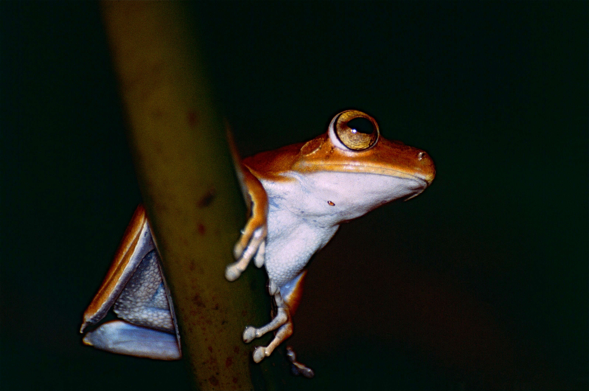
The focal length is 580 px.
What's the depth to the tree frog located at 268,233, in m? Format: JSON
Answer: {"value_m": 0.087}
